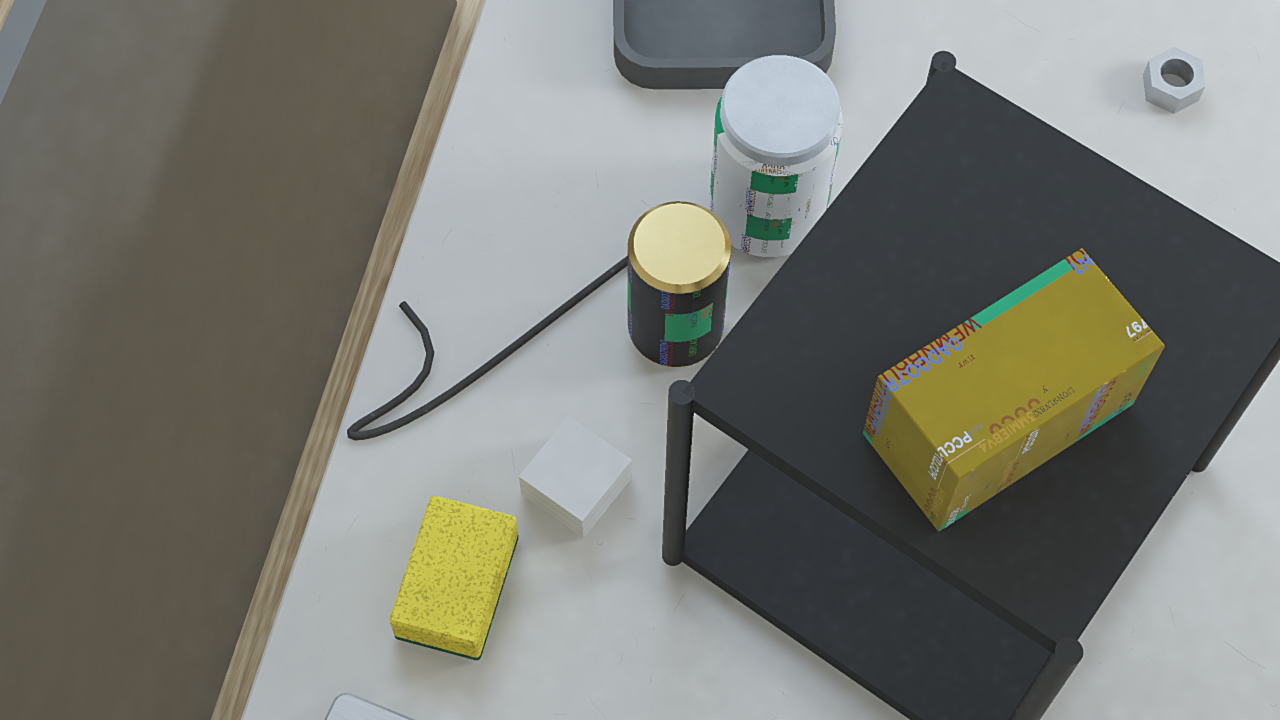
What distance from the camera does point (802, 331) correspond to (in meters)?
1.140

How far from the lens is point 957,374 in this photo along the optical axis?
3.432ft

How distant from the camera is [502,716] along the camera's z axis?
4.336ft

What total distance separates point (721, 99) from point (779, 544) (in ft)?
0.964

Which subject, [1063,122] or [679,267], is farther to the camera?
[1063,122]

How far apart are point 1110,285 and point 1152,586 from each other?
358 mm

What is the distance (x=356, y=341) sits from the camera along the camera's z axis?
2.279 m

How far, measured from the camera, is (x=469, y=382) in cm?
141.3

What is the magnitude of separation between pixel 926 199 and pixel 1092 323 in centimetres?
15.3

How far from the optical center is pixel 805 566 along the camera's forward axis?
134.7cm

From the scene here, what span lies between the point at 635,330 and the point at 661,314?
56 millimetres

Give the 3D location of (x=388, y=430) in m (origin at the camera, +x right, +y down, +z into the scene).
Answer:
(-0.169, 0.047, 1.398)

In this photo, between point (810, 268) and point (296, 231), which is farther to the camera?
point (296, 231)

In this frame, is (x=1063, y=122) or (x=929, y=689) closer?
(x=929, y=689)

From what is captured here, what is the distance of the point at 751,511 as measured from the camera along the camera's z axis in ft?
4.469

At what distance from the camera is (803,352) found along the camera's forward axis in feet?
3.723

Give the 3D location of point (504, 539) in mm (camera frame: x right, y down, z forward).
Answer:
(-87, 115, 1332)
